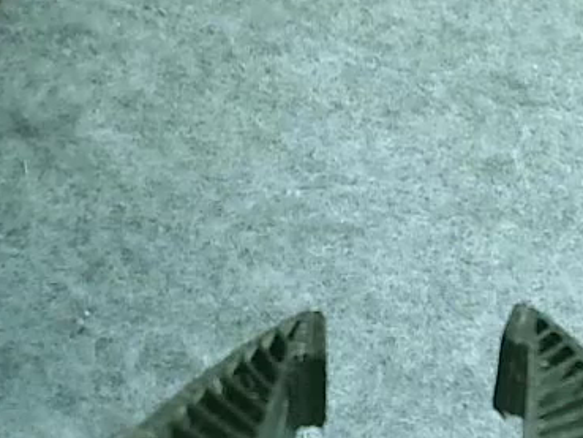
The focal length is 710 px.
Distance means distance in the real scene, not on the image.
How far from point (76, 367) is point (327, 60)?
0.119 m

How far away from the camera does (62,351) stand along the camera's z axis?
19.7cm

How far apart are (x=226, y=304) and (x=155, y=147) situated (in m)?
0.052

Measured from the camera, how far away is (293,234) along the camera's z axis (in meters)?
0.214

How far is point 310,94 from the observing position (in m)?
0.229

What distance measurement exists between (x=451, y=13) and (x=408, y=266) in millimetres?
94

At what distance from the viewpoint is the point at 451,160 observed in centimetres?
22.7

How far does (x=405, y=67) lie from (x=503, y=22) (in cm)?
4.3

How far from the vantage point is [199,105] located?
0.732ft

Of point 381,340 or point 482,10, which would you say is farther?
point 482,10

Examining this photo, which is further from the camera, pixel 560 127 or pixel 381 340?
pixel 560 127

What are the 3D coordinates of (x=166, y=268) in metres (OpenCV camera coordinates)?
(-0.035, 0.014, 0.207)

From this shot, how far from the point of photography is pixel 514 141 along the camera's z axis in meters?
0.232

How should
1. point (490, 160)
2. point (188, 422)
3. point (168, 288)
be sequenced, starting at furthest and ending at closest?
point (490, 160) > point (168, 288) > point (188, 422)

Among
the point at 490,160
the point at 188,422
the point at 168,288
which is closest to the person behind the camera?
the point at 188,422

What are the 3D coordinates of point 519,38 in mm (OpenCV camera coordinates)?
(81, -64, 245)

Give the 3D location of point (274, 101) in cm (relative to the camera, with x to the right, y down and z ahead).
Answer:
(-0.5, -3.7, 22.6)

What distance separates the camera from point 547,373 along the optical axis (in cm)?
10.7

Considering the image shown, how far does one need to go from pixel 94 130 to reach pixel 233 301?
2.56 inches

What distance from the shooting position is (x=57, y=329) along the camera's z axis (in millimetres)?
199

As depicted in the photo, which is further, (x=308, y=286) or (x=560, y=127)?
(x=560, y=127)

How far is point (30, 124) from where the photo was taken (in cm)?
21.5
